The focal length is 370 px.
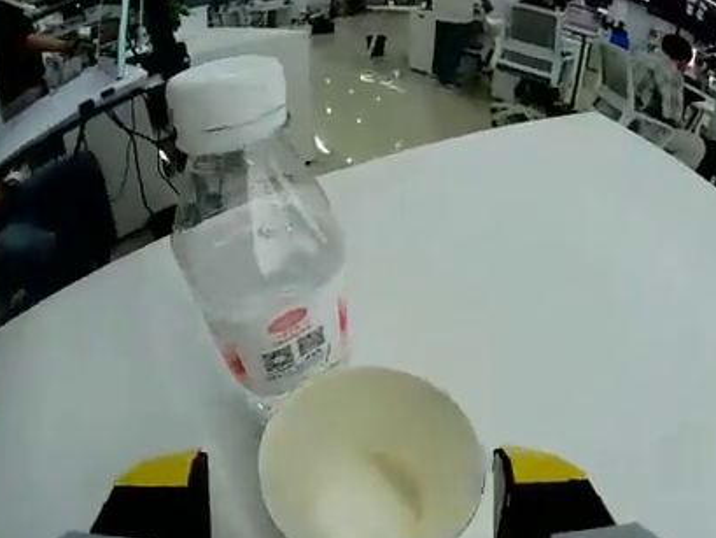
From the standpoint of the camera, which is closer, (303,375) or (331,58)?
(303,375)

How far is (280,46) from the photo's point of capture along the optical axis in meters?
1.426

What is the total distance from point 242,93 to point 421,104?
3112 mm

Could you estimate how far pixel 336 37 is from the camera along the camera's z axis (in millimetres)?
4719

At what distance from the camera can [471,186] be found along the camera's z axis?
36.6cm

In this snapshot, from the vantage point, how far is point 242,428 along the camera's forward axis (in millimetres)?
183

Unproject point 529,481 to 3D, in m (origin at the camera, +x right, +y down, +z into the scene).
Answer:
(0.047, 0.056, 0.081)

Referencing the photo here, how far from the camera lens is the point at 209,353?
220mm

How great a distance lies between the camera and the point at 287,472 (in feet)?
0.315

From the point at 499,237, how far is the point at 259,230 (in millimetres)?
253

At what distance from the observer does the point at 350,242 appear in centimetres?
29.8

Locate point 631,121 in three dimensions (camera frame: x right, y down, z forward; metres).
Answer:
(1.500, -0.843, 1.518)

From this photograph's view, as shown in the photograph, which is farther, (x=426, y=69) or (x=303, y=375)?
(x=426, y=69)

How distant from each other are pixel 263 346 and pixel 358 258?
0.175 meters

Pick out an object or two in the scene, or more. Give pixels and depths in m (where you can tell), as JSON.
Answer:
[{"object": "water bottle", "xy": [258, 244]}, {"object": "counter", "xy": [622, 288], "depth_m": 0.260}, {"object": "paper cup", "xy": [372, 467]}]

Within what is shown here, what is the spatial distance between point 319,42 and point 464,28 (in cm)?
317.0

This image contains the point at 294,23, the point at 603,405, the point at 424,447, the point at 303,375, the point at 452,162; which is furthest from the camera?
the point at 294,23

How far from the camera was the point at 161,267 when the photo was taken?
0.282 meters
